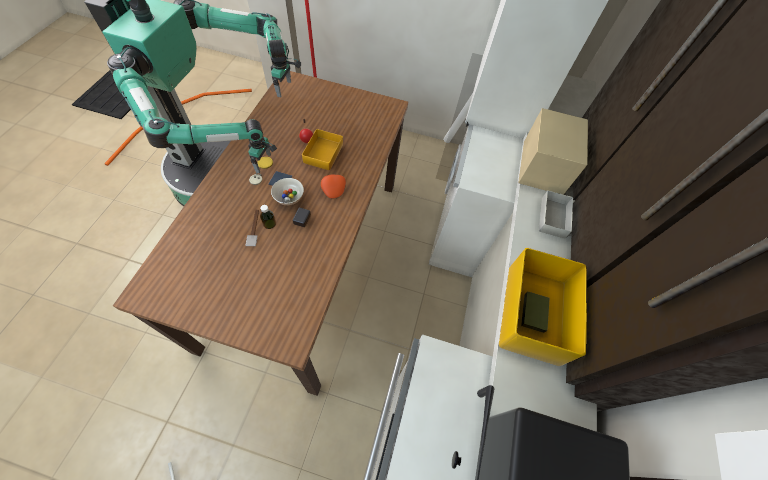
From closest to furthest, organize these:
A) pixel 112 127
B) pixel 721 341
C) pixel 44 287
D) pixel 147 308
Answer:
pixel 721 341
pixel 147 308
pixel 44 287
pixel 112 127

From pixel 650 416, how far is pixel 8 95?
4.701 metres

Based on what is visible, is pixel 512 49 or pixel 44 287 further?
pixel 44 287

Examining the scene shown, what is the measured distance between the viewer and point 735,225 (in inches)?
32.38

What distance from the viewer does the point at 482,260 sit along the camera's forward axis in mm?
2310

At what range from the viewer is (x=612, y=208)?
1.387m

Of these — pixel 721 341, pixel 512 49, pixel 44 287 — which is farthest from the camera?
pixel 44 287

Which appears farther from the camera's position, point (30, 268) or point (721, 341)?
point (30, 268)

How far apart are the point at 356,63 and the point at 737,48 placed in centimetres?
231.4

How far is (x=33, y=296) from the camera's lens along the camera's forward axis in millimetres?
2268

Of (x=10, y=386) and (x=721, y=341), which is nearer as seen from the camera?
(x=721, y=341)

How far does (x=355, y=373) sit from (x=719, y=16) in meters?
2.130

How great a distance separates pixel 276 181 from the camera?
183.7cm

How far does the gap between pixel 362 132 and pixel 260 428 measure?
169.1cm

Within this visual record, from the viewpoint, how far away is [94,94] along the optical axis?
314.7cm

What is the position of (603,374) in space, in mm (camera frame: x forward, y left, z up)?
(1186, -696, -427)

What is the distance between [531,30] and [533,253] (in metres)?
0.956

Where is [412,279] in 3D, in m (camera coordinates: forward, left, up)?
(2.510, -0.191, -0.265)

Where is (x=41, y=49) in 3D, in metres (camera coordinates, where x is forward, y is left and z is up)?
(3.407, 3.122, 1.736)

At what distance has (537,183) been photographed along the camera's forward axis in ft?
5.854

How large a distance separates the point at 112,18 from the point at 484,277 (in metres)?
2.200

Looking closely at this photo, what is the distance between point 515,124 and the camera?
1.995 metres

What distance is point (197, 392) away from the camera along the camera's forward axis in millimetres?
2066
